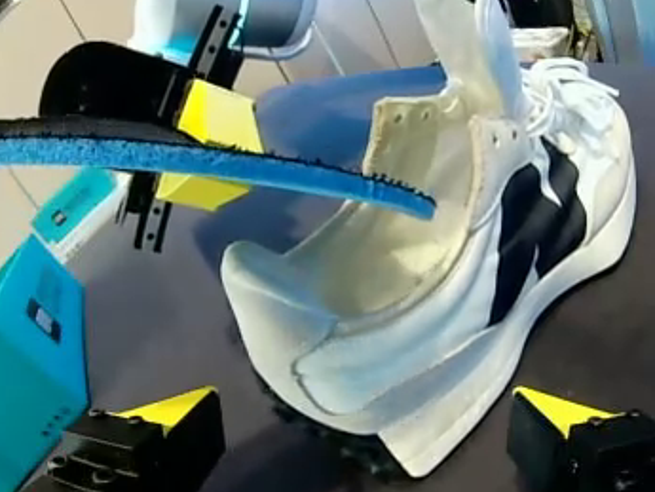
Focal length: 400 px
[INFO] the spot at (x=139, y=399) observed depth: 31 centimetres.
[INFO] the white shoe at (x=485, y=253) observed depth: 14 centimetres.
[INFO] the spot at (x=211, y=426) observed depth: 10 centimetres.
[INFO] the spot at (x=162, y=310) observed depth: 40 centimetres.
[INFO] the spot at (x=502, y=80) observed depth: 14 centimetres.
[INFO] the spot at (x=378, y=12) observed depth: 233 centimetres.
